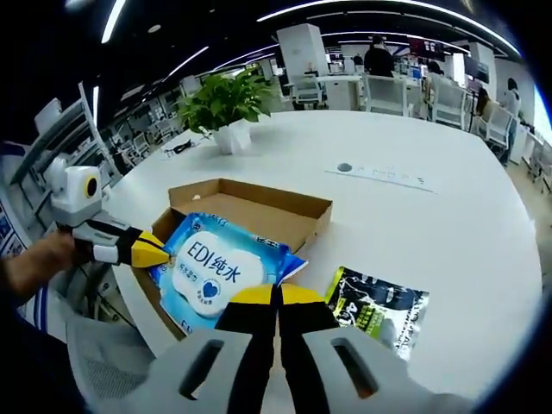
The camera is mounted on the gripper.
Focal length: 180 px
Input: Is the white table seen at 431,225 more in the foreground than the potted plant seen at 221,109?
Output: yes
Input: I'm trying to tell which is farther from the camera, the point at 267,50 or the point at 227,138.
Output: The point at 267,50 is the farther one.
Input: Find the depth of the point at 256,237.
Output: That's 6.3 inches.
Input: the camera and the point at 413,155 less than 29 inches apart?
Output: yes
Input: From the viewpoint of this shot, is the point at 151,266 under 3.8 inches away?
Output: no
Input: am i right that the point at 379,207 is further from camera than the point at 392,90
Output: no
